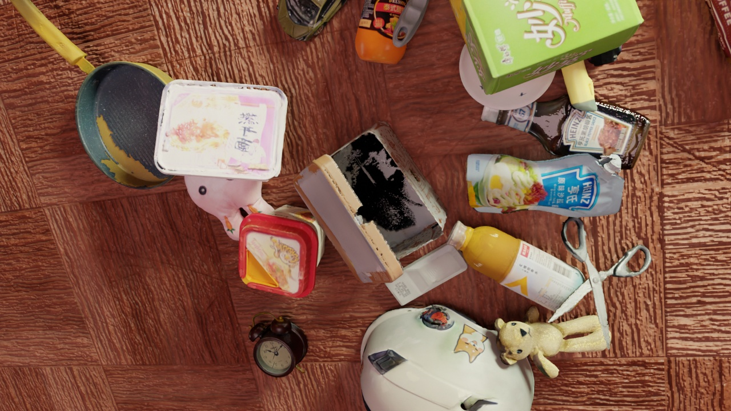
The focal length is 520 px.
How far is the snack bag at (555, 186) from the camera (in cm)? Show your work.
Opposite edges: (467, 185), (624, 185)
Physical size across the view ≈ 20.3 cm
Size in the image = 624 − 467 = 157 px
Depth = focal length × physical size ÷ size in the image = 520 × 20.3 ÷ 157 = 67.2 cm
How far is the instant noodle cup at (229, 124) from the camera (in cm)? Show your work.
Opposite edges: (157, 130), (285, 130)
Physical size across the view ≈ 18.2 cm
Size in the image = 285 − 157 = 128 px
Depth = focal length × physical size ÷ size in the image = 520 × 18.2 ÷ 128 = 73.9 cm
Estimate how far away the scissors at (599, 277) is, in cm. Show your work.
Opposite edges: (648, 249), (606, 347)
Physical size across the view ≈ 13.9 cm
Size in the image = √((648 − 606)² + (347 − 249)²) = 107 px
Depth = focal length × physical size ÷ size in the image = 520 × 13.9 ÷ 107 = 67.6 cm
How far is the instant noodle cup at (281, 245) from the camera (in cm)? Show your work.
Opposite edges: (287, 204), (287, 296)
Physical size across the view ≈ 13.5 cm
Size in the image = 296 − 204 = 92 px
Depth = focal length × physical size ÷ size in the image = 520 × 13.5 ÷ 92 = 76.3 cm
